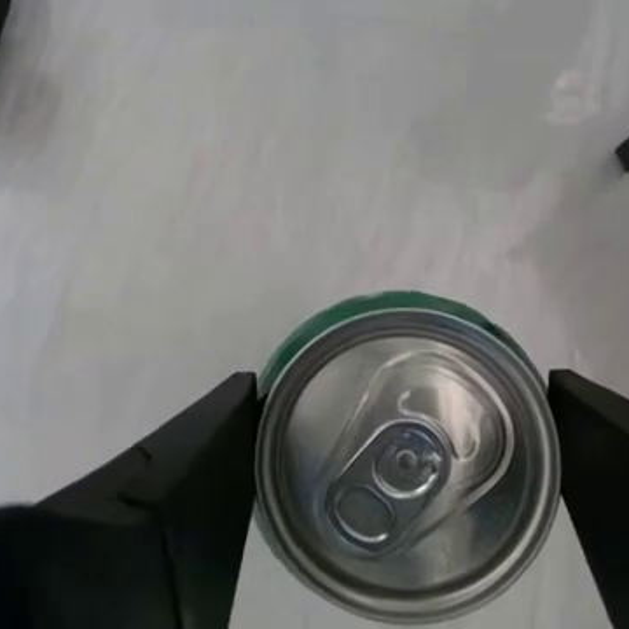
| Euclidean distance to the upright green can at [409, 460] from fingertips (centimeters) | 1.6 |
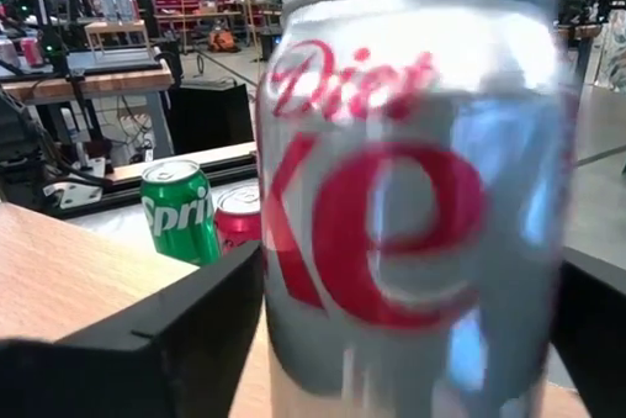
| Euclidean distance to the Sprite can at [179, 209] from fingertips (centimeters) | 33.4 |
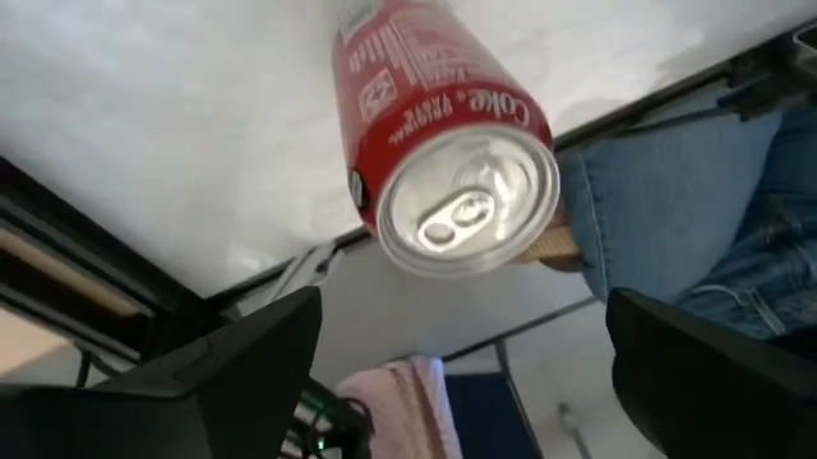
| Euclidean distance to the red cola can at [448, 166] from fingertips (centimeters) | 3.7 |
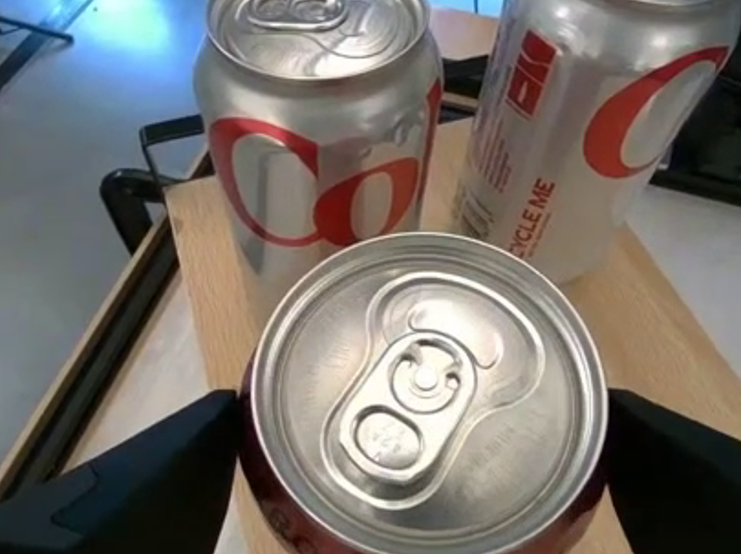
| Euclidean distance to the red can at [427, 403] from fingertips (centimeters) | 1.7 |
